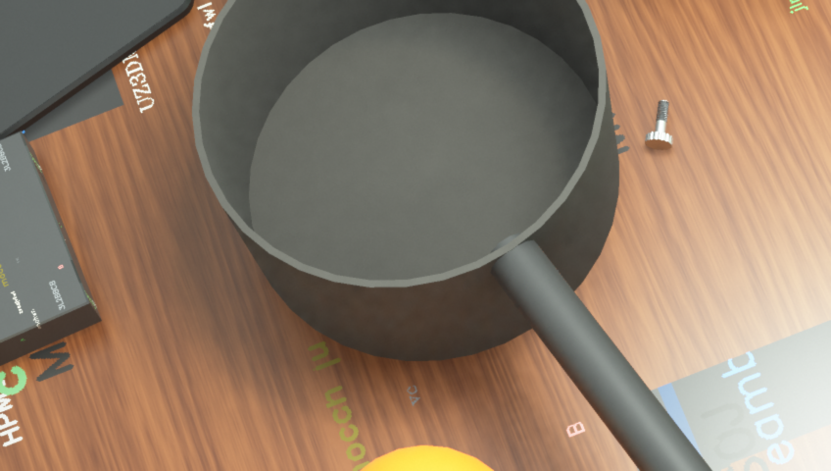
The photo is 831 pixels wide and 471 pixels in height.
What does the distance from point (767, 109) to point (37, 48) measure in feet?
1.073

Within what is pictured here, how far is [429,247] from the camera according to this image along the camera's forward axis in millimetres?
1290

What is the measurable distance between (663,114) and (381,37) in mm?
132

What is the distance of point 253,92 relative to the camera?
4.262 ft

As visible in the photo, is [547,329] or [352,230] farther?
[352,230]

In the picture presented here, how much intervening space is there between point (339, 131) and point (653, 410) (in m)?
0.245

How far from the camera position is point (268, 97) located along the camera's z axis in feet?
4.322

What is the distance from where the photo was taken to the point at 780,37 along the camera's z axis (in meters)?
1.307

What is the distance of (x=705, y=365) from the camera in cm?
125.6

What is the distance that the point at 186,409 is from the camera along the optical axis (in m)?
1.283

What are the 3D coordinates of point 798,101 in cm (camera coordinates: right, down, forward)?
(16.5, -5.8, 129.4)

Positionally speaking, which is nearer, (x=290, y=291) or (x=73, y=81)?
(x=290, y=291)

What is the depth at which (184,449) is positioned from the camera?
127.6 centimetres

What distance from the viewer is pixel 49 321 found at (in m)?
1.283

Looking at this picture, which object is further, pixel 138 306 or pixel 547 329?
pixel 138 306

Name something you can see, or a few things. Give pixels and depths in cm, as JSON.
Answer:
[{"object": "bolt", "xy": [659, 133], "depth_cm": 128.5}]

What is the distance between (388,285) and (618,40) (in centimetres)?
19.5

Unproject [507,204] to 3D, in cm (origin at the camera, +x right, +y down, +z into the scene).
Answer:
(3.9, -1.3, 129.2)
